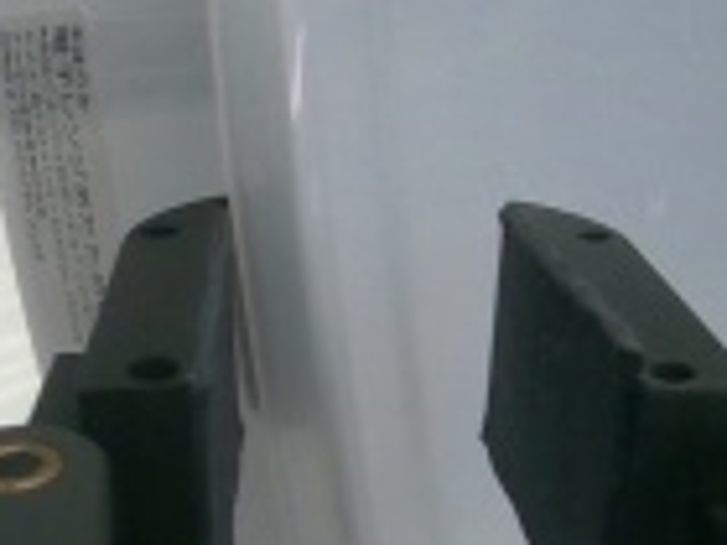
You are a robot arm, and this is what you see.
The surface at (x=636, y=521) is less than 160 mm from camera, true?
Yes
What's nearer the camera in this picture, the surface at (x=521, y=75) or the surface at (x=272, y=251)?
The surface at (x=272, y=251)
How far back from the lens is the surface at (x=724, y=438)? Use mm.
81 mm
